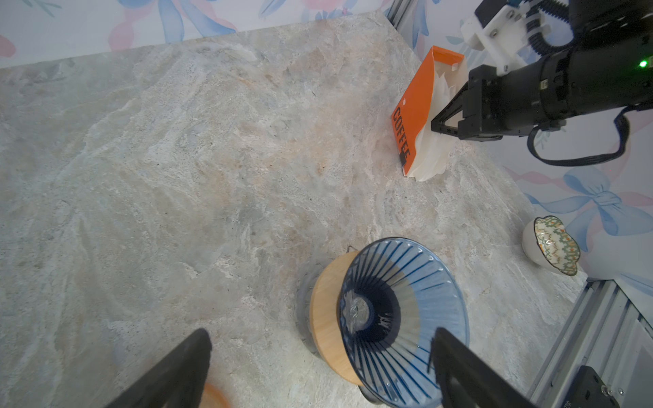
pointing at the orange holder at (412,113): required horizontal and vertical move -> 155 mm to the right; 49 mm up
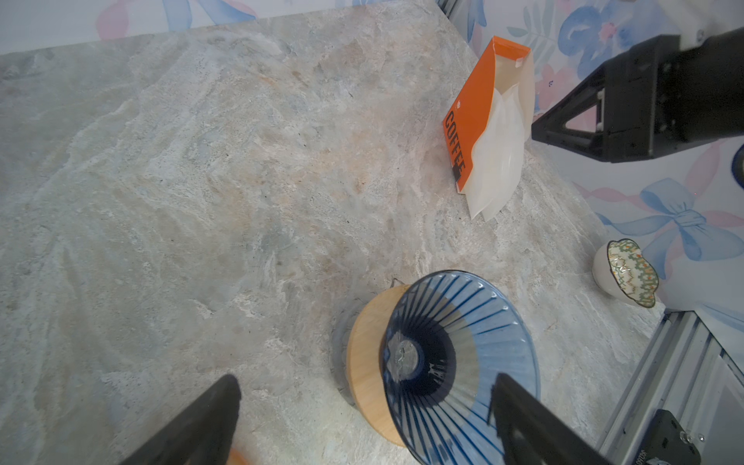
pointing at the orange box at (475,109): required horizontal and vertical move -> 149 mm to the right; 75 mm up
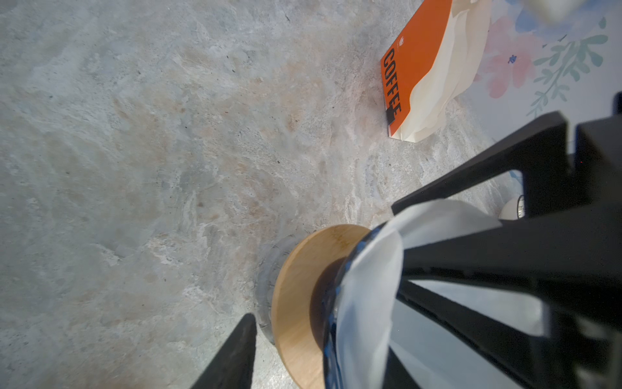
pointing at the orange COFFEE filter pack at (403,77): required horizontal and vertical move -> 137 mm to the right; 92 mm up
